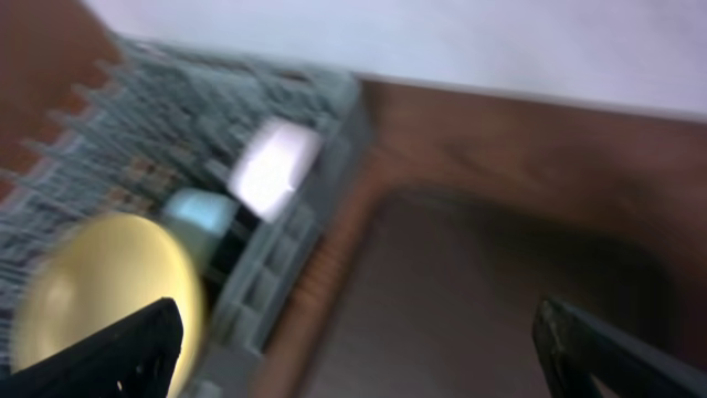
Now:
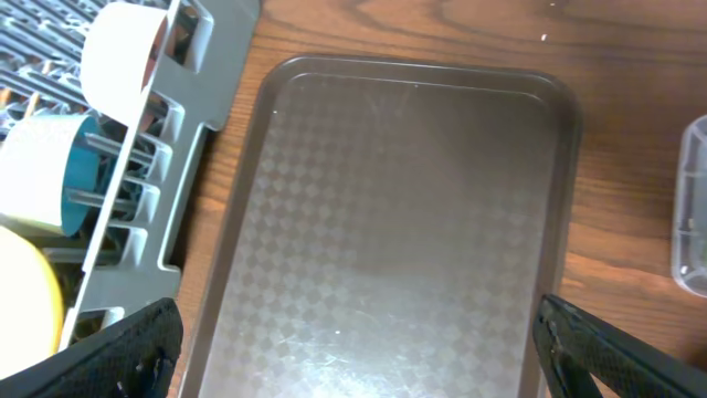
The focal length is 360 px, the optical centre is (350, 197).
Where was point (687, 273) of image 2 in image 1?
out of view
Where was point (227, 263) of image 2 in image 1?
[314, 360]
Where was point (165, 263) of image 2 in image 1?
[261, 350]
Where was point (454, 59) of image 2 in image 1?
[548, 211]
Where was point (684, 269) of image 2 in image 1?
out of view
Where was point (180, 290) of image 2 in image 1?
[263, 382]
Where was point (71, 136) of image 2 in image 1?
[222, 221]
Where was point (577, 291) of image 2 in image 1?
out of view
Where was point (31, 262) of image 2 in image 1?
hidden
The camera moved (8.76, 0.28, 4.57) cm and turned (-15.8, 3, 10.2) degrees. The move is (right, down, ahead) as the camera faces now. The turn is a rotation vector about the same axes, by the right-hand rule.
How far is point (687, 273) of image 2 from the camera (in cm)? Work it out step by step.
In image 1: out of view, so can't triangulate
Depth ≈ 26.2 cm
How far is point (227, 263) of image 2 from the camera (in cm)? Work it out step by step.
In image 1: (314, 360)
Lens distortion: small
Corrected for the turn = (314, 360) rotated by (15.8, -3, -10.2) degrees = (317, 257)
Parallax in x = 317 - 227 = 90 px
Pixels from centre = 317 - 350 = -33 px
Depth = (focal length * move right - pixels from centre * move ahead) / parallax = (360 * 8.76 - (-33) * 4.57) / 90 = (3153.6 - (-150.81)) / 90 = 3304.41 / 90 = 36.7 cm
